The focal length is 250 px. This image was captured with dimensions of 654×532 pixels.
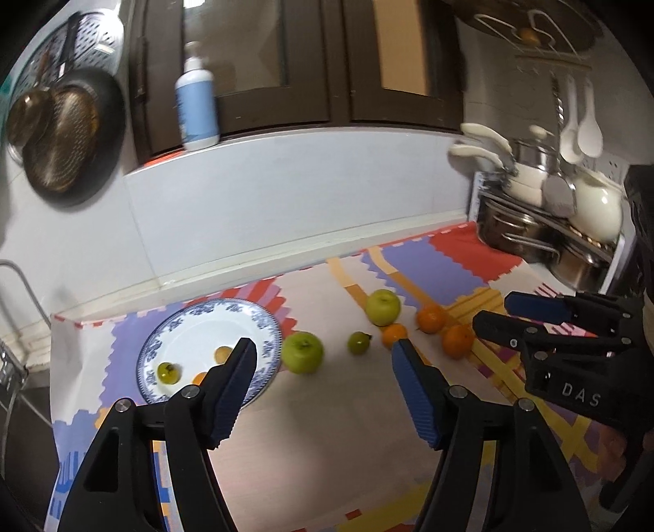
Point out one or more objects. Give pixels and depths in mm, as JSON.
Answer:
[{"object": "plate", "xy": [192, 327], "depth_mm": 344}]

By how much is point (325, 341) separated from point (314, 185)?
0.827 feet

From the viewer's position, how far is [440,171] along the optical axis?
48.2 cm

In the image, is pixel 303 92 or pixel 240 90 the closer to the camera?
pixel 240 90

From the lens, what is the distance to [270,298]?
0.405 metres

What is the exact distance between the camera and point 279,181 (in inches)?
14.84

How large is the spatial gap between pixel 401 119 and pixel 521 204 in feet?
1.065

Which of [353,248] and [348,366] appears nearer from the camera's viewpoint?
[348,366]

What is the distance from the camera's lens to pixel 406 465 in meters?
0.177

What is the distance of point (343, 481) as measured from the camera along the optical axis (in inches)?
6.73

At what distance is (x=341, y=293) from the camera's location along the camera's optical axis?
1.330ft

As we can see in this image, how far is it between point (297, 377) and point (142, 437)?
0.763 feet

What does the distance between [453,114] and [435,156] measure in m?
0.189

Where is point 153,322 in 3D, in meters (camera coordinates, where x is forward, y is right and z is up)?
(0.350, -0.290, -0.075)

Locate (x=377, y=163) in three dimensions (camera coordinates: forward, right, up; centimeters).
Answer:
(42.1, 9.9, 21.2)

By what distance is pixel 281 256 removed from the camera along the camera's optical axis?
43.6 centimetres

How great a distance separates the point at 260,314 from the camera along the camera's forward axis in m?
0.357

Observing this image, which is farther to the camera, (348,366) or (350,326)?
(350,326)
